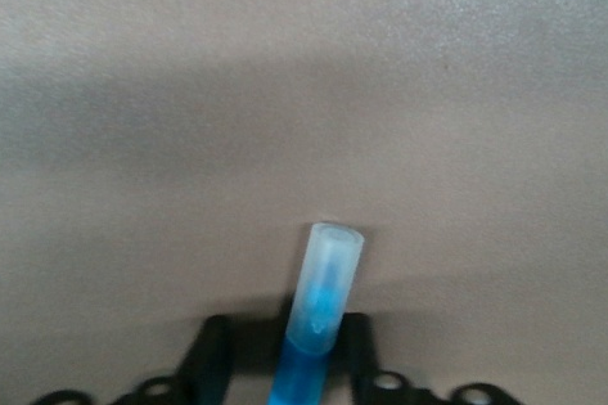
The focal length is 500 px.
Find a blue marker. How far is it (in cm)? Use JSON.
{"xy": [333, 248], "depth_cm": 14.3}
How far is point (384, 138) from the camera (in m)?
0.143
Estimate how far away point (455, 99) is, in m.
0.141
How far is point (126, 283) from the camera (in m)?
0.151
